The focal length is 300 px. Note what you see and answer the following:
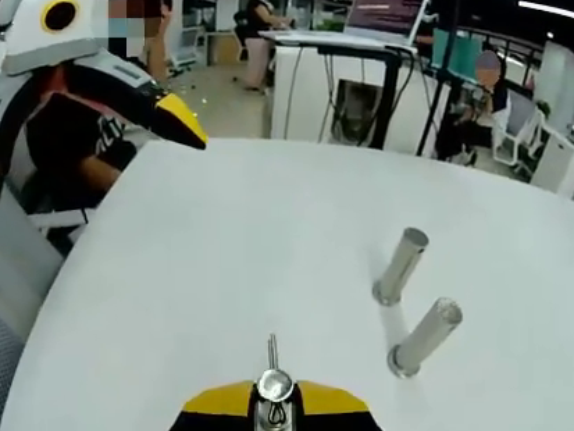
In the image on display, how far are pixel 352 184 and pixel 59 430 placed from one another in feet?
1.256

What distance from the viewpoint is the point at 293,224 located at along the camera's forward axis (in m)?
0.288

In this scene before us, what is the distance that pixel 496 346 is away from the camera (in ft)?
0.627

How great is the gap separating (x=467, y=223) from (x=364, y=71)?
1667 mm

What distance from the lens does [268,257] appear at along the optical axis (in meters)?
0.249

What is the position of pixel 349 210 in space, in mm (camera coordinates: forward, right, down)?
(318, 68, -6)

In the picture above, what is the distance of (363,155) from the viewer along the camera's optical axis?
0.444 m

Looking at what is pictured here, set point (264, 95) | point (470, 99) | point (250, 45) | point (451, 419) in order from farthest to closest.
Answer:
1. point (264, 95)
2. point (250, 45)
3. point (470, 99)
4. point (451, 419)

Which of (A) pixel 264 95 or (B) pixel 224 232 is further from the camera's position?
(A) pixel 264 95

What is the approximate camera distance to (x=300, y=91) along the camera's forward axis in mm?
1707

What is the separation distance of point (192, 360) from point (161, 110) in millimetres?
168

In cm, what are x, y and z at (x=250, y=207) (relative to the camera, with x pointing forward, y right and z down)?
(30.4, -3.7, -0.8)

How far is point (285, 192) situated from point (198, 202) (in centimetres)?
9.7

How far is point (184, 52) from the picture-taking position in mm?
3351

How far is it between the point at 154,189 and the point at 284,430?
28.2 cm

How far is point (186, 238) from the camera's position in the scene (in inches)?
10.11

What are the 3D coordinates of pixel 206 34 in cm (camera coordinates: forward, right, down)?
(409.6, -122.9, -305.0)

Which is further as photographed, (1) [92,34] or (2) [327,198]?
(2) [327,198]

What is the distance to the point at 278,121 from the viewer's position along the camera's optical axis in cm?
192.2

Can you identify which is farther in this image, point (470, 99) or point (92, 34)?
point (470, 99)

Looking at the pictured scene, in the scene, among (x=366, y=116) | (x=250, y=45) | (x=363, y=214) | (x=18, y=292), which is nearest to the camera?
(x=18, y=292)

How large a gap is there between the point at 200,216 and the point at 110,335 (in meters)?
0.148

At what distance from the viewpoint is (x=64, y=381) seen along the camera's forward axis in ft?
0.431
